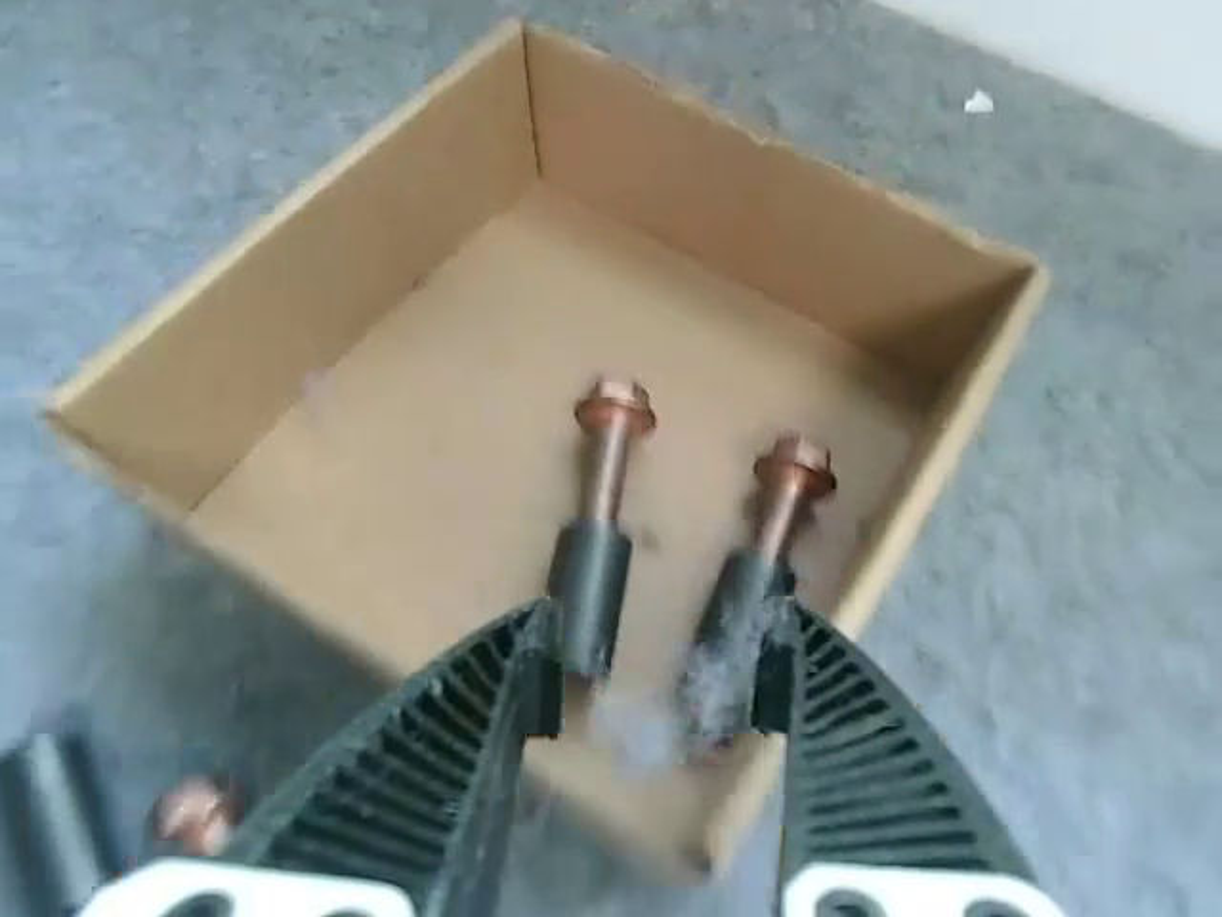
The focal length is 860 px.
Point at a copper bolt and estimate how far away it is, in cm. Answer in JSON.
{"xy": [613, 415], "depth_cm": 20.7}
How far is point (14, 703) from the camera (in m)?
0.18
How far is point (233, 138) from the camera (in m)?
0.27
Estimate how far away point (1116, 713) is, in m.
0.20
